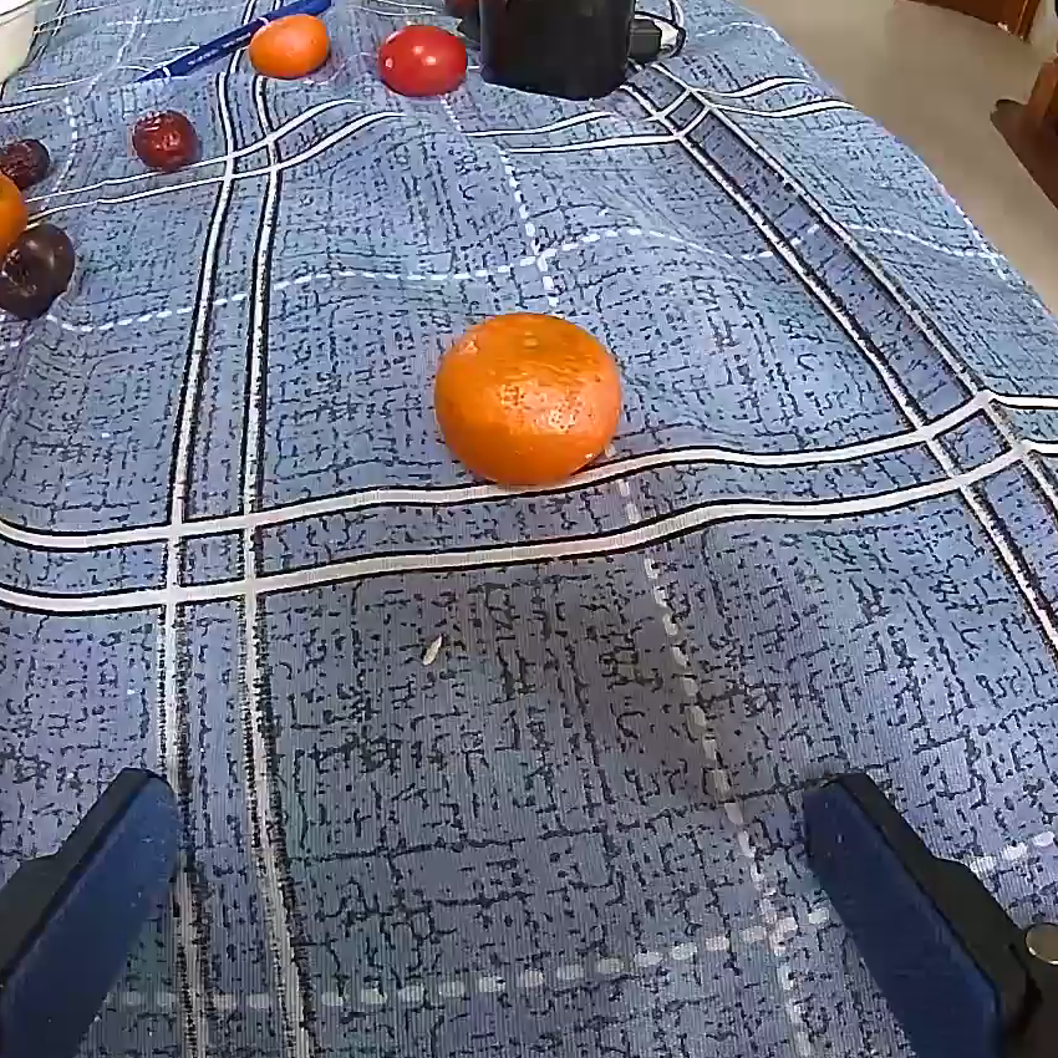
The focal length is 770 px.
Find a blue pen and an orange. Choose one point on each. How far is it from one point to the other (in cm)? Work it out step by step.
Blue pen: pixel (210, 54), depth: about 27.8 cm
Orange: pixel (529, 396), depth: about 12.8 cm
Offset in the image plane: about 24.4 cm
Depth offset = 27.8 - 12.8 = 15.0 cm
Straight-line distance = sqrt(offset in the image plane^2 + depth offset^2) = sqrt(24.4^2 + 15.0^2) = 28.6 cm
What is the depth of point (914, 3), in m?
3.004
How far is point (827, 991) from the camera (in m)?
0.093
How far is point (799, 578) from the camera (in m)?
0.127
